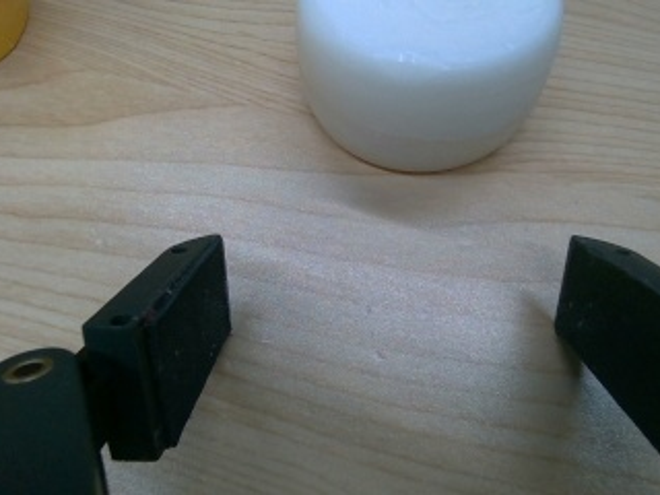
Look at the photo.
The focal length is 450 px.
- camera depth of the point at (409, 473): 3.5 in
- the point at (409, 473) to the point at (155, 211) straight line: 3.5 in
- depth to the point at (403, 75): 3.7 in
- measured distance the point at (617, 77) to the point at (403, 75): 3.5 in
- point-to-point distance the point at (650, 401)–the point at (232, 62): 5.5 in
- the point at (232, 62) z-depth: 5.7 in
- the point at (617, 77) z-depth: 5.4 in
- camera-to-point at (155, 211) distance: 4.7 in
